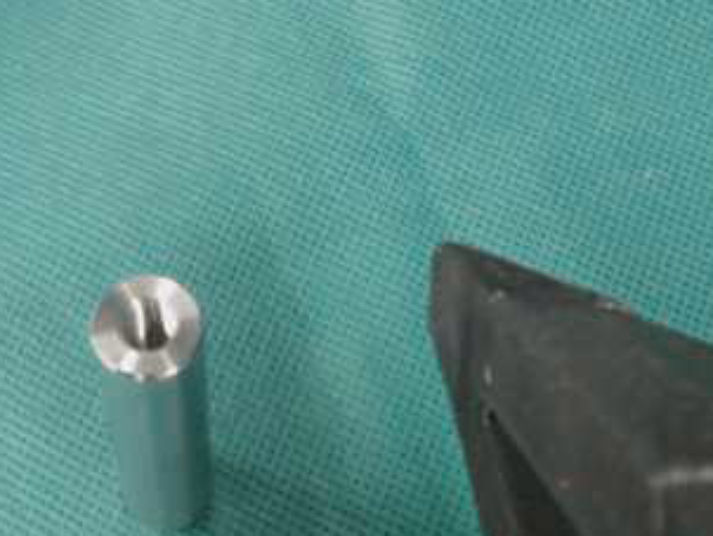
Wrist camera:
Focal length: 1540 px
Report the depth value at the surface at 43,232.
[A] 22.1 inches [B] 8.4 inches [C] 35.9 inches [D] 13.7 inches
[B] 8.4 inches
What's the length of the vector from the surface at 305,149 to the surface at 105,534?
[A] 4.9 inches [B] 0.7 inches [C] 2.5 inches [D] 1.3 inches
[C] 2.5 inches
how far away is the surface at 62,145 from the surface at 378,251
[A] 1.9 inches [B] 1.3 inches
[A] 1.9 inches
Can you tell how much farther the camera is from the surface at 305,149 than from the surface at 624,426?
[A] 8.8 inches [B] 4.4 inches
[B] 4.4 inches
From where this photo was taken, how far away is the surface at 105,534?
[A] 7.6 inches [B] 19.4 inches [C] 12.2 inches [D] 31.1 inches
[A] 7.6 inches
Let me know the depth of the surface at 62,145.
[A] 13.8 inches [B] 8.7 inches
[B] 8.7 inches
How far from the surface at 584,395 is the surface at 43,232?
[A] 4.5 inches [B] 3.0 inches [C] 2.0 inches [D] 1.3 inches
[A] 4.5 inches
